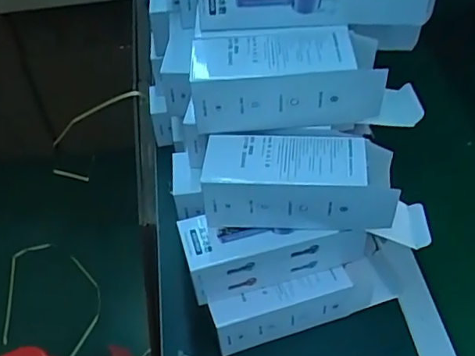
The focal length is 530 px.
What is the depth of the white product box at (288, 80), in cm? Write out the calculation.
Edges: (189, 84), (386, 72)
Real size ≈ 20.9 cm
Apparent size = √((386 - 189)² + (84 - 72)²) = 197 px
Distance = focal length · real size / apparent size = 530 · 20.9 / 197 = 56.2 cm
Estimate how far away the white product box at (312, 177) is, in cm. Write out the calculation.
Edges: (201, 191), (398, 191)
Real size ≈ 20.9 cm
Apparent size = 398 - 201 = 197 px
Distance = focal length · real size / apparent size = 530 · 20.9 / 197 = 56.2 cm
